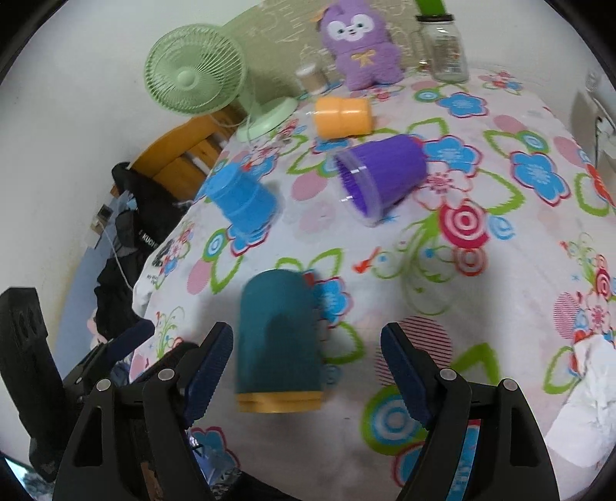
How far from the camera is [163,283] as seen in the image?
14.38 inches

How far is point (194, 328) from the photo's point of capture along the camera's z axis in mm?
274

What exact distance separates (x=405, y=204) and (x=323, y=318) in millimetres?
134

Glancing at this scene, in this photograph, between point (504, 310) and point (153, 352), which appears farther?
point (153, 352)

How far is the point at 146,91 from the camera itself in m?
0.480

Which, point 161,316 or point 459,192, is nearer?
point 459,192

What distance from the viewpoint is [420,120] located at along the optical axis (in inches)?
10.23

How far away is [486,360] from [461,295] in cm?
5.4

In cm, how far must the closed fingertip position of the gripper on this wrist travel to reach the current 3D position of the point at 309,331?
3.9

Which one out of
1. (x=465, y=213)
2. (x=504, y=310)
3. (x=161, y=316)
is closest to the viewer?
(x=504, y=310)

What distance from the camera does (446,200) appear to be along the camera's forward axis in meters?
0.193

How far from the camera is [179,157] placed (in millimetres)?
729

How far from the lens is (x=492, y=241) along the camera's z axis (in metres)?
0.154

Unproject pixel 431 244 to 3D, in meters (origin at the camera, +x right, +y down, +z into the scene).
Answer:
(0.107, -0.016, 0.183)

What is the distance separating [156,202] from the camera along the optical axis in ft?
2.734

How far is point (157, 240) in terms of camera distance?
2.815 ft

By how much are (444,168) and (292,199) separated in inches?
7.44

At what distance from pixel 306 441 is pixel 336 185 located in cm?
26.7

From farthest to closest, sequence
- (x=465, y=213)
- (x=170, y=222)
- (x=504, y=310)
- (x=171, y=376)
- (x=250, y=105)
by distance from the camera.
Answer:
(x=170, y=222), (x=250, y=105), (x=465, y=213), (x=504, y=310), (x=171, y=376)

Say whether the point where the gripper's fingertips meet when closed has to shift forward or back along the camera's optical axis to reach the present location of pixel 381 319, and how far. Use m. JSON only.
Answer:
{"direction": "forward", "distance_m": 0.047}

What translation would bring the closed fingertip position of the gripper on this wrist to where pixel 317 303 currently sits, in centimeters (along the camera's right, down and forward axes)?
(0.9, -0.1, 8.1)

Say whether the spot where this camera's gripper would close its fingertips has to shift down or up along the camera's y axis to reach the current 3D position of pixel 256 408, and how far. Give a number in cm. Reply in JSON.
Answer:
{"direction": "down", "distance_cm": 5.8}

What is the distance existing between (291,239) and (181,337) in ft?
0.646

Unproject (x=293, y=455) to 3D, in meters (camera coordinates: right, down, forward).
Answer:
(-0.011, 0.159, 0.149)

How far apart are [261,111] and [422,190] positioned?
17.57 inches

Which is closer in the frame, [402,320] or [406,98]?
[402,320]

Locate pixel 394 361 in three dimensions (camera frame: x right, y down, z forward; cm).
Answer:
(3.9, 4.3, 9.3)
